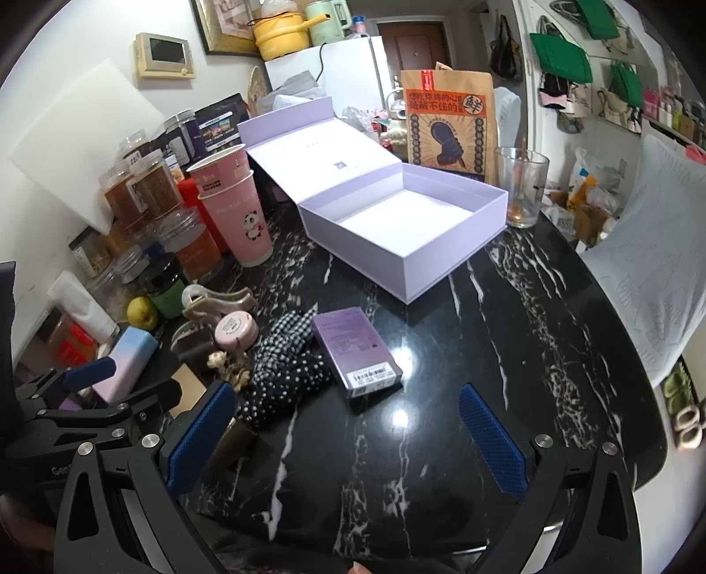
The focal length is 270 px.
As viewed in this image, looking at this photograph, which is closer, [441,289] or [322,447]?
[322,447]

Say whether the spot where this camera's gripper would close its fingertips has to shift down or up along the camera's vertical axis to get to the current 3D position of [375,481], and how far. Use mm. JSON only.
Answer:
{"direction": "down", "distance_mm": 95}

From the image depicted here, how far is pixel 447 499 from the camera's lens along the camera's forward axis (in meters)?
0.145

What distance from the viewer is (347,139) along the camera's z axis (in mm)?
478

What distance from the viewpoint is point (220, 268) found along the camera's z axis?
42.0 centimetres

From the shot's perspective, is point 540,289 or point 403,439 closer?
point 403,439

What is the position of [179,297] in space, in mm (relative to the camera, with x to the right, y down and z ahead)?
(-243, -6, 340)

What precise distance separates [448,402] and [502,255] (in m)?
0.216

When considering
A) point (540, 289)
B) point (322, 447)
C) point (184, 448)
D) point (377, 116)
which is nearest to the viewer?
point (184, 448)

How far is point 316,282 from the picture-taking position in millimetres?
343

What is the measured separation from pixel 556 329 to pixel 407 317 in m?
0.162

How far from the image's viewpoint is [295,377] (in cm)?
22.2

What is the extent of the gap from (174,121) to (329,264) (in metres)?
0.361

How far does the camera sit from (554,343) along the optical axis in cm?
20.7

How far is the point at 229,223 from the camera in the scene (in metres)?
0.343

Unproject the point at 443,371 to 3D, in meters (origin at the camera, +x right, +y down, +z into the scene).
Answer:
(0.083, 0.061, 0.221)

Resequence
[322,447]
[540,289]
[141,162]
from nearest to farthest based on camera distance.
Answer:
1. [322,447]
2. [540,289]
3. [141,162]

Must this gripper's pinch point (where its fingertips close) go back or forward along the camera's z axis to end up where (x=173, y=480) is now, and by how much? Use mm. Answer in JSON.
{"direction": "back", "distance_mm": 76}

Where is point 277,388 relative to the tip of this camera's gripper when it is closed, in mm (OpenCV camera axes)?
(-60, 37, 85)

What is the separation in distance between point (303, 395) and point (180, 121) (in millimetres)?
451

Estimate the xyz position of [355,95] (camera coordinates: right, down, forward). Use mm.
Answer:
(32, -873, 910)

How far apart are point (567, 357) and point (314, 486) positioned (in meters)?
0.251

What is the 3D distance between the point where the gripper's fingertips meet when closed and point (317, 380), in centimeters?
10.7

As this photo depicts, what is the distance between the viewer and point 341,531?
0.142 m

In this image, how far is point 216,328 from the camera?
11.31 inches

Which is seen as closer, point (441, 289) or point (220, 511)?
point (220, 511)

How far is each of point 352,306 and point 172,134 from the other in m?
0.409
